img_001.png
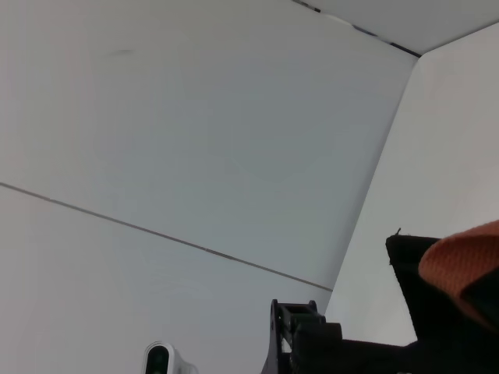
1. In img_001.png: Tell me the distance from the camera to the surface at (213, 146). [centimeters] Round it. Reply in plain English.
Somewhere near 70cm.
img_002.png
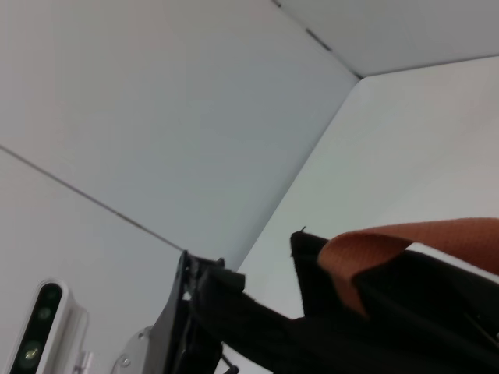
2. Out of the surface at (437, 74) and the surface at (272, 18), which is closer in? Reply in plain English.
The surface at (437, 74), by the look of it.
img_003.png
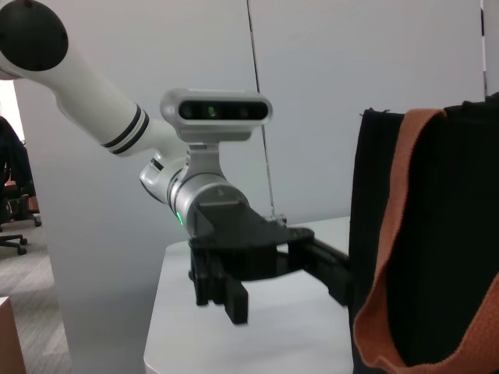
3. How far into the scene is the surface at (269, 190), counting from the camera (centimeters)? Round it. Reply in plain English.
About 83cm from the camera.
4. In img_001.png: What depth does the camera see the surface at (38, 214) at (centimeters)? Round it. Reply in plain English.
The camera is 67cm from the surface at (38, 214).
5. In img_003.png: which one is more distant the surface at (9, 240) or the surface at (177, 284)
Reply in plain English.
the surface at (9, 240)
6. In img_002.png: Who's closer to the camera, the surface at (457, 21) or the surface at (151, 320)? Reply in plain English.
The nearer one is the surface at (457, 21).
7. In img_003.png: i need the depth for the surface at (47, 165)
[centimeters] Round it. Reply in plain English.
Looks like 79cm.
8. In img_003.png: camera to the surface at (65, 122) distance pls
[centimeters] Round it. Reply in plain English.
Depth: 78cm.
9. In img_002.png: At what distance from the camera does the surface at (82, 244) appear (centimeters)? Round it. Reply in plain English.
It's roughly 69cm from the lens.
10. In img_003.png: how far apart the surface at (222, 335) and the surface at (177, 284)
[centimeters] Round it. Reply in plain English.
The distance is about 16cm.
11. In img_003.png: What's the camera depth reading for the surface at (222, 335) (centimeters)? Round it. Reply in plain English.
Somewhere near 47cm.
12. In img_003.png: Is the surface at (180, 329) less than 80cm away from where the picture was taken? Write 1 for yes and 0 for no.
1
